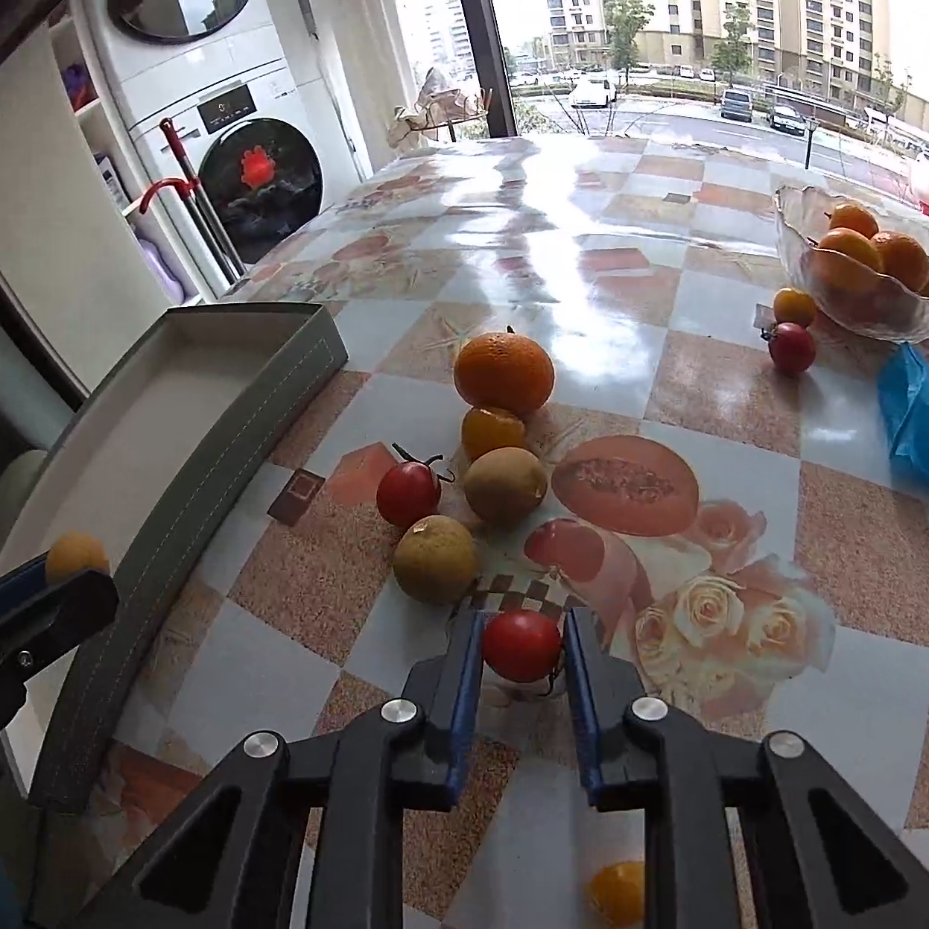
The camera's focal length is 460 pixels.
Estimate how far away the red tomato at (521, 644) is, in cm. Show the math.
Real span ≈ 1.9 cm
Endpoints: (521, 609), (521, 682)
Span in the image = 682 - 609 = 73 px
Distance from the camera = focal length · real span / span in the image = 460 · 1.9 / 73 = 12.0 cm
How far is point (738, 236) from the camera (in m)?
0.248
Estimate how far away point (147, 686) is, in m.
0.139
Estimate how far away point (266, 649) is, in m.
0.145
